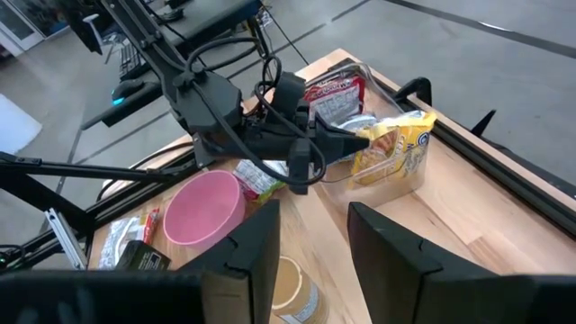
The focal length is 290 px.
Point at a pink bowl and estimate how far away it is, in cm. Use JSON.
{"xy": [204, 211], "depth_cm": 55.7}
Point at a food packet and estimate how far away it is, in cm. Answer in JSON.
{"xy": [389, 161], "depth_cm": 38.5}
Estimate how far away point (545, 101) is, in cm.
144.2
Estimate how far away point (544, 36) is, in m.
1.736
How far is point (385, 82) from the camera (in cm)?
62.7
